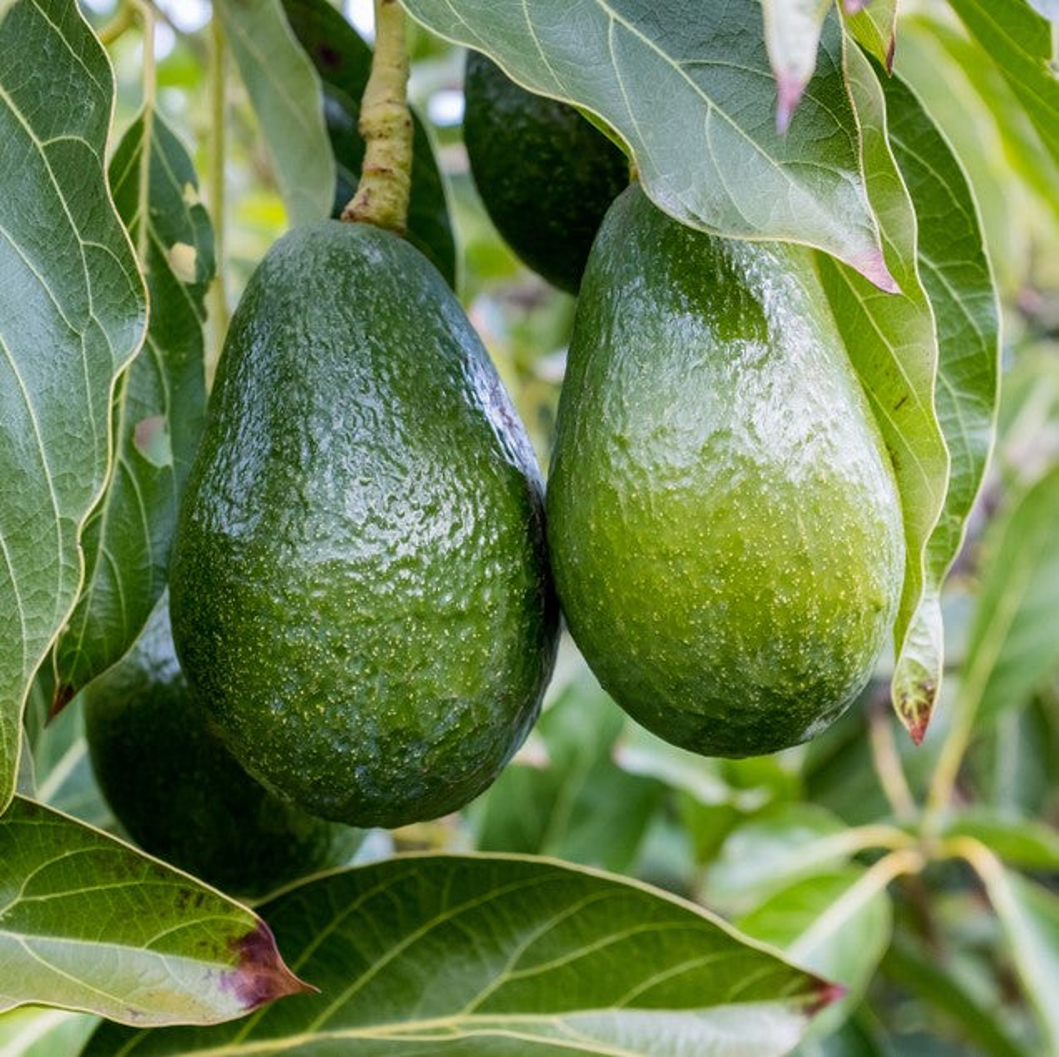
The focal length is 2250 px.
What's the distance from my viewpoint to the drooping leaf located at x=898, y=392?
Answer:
Approximately 0.410 meters.
